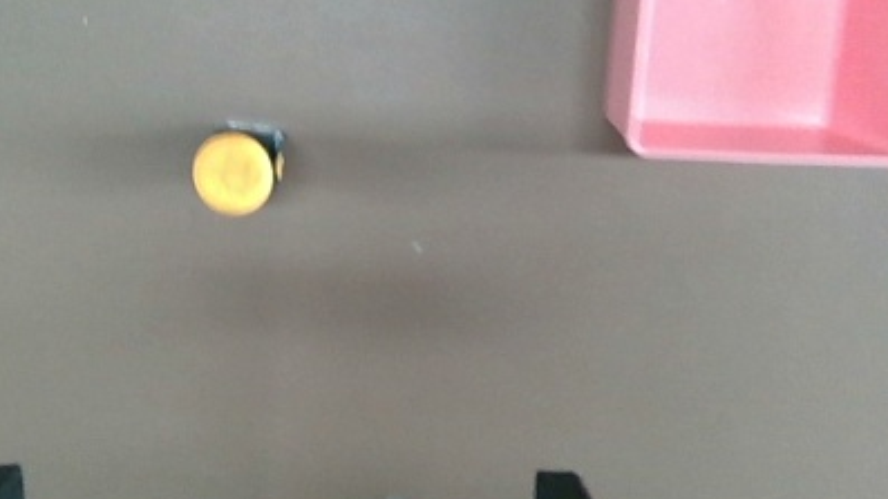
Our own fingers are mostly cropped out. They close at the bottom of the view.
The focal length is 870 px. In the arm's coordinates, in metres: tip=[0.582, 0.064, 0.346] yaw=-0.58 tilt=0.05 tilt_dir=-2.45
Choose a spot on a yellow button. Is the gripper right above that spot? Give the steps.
Yellow button: pixel (233, 173)
Spot straight below the gripper: (329, 185)
Error right in the picture: about -0.044 m
Error up in the picture: about 0.020 m
Picture right, in the arm's axes = (cos(yaw), sin(yaw)) = (cos(-0.58), sin(-0.58)) = (0.836, -0.548)
Picture up, in the arm's axes = (-sin(yaw), cos(yaw)) = (0.548, 0.836)
Move = error right * picture right + error up * picture up = -0.044 * (0.836, -0.548) + 0.020 * (0.548, 0.836) = (-0.026, 0.041) m
Target = tip + move = (0.582, 0.064) + (-0.026, 0.041) = (0.556, 0.105) m
Distance to move = sqrt((-0.026)^2 + 0.041^2) = 0.049 m
Lined up (within 0.02 m)? 0.049 >= 0.02, so no
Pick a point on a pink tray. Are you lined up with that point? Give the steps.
Pink tray: pixel (766, 50)
Spot straight below the gripper: (329, 185)
Error right in the picture: about 0.248 m
Error up in the picture: about 0.075 m
Picture right, in the arm's axes = (cos(yaw), sin(yaw)) = (cos(-0.58), sin(-0.58)) = (0.836, -0.548)
Picture up, in the arm's axes = (-sin(yaw), cos(yaw)) = (0.548, 0.836)
Move = error right * picture right + error up * picture up = 0.248 * (0.836, -0.548) + 0.075 * (0.548, 0.836) = (0.248, -0.073) m
Target = tip + move = (0.582, 0.064) + (0.248, -0.073) = (0.830, -0.009) m
Distance to move = sqrt(0.248^2 + (-0.073)^2) = 0.259 m
Lined up (within 0.02 m)? 0.259 >= 0.02, so no
